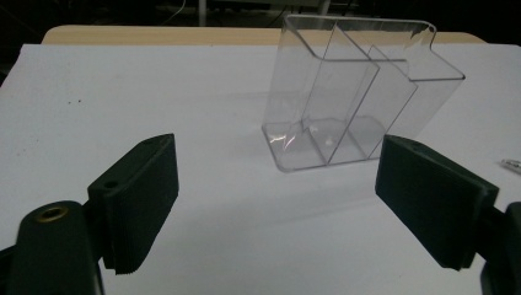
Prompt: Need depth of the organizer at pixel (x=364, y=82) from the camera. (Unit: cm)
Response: Maybe 18.0 cm.

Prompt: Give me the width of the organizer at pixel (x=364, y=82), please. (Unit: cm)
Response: The organizer at pixel (x=364, y=82): about 13.8 cm.

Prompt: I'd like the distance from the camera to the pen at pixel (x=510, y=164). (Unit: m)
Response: It's 0.266 m away.

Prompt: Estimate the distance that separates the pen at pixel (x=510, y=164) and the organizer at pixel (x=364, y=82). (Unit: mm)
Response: About 209 mm, straight-line.

